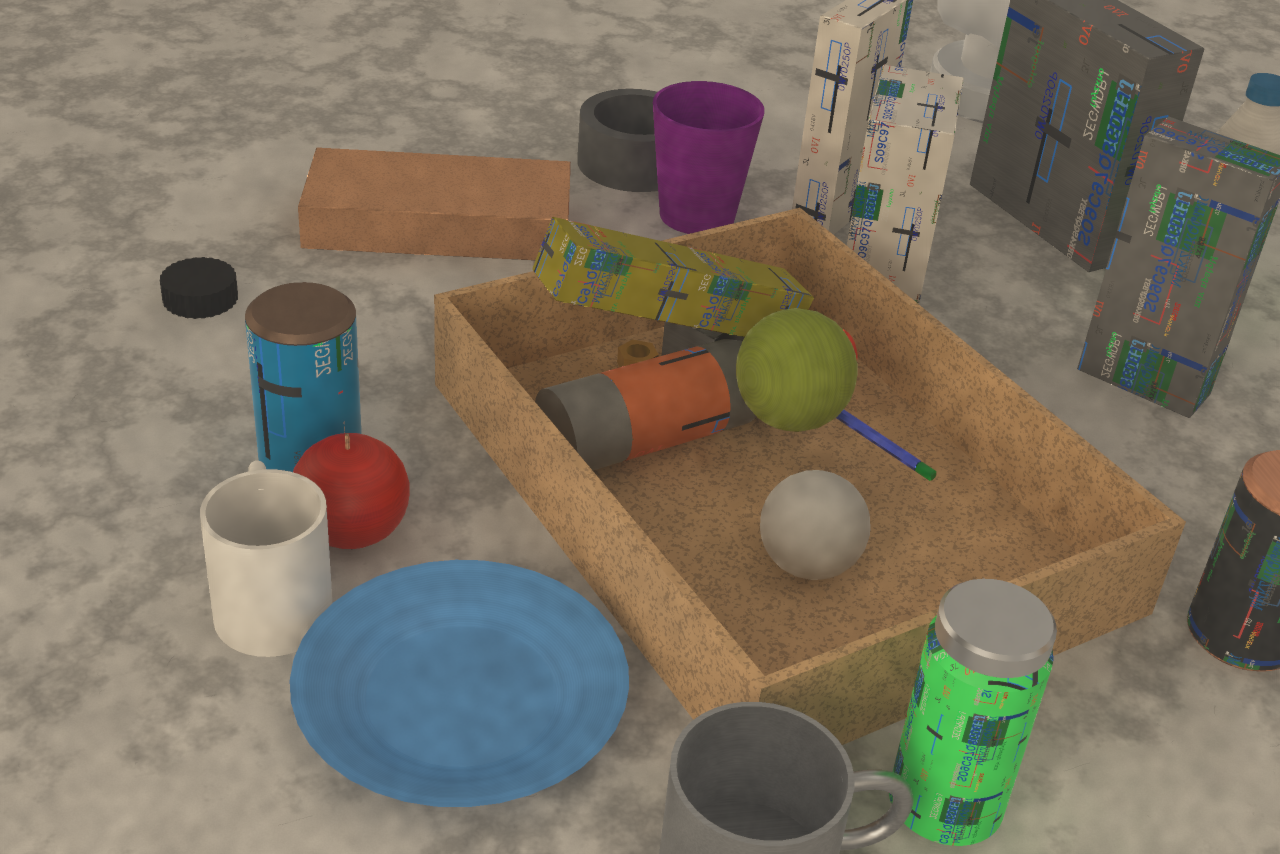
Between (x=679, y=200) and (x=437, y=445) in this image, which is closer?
(x=437, y=445)

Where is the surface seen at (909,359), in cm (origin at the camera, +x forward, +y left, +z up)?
(111.7, -18.9, 4.7)

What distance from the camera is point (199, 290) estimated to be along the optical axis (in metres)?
1.153

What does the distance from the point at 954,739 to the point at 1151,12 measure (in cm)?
123.1

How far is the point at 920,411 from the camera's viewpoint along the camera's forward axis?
44.14 inches

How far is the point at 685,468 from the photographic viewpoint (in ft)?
3.460

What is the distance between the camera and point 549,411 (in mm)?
1025

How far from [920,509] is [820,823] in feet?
0.948

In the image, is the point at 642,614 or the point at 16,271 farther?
the point at 16,271

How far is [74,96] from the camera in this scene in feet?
4.663

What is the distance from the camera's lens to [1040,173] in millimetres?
1321

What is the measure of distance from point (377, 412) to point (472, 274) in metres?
0.190

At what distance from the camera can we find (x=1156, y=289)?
3.658 feet

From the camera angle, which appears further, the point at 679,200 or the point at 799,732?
the point at 679,200

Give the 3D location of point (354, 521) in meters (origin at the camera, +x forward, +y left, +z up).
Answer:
(0.935, 0.168, -0.056)

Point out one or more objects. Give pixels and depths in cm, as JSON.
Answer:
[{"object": "cap", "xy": [199, 287], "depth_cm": 115.6}]

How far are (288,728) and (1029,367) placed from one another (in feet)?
2.022

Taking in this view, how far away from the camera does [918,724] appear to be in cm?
79.1
